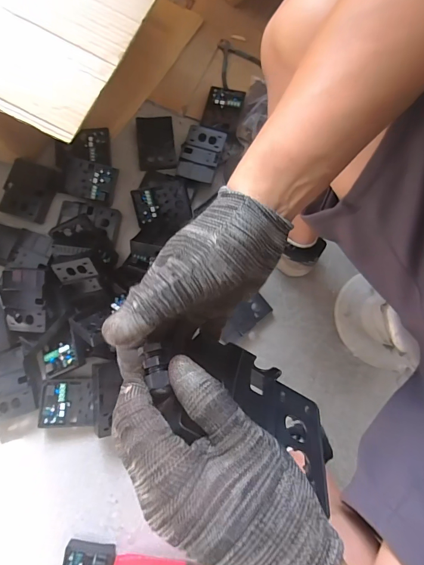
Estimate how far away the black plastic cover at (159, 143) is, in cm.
80.6
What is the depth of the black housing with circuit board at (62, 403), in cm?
66.5
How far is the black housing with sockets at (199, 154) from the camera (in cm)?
77.6
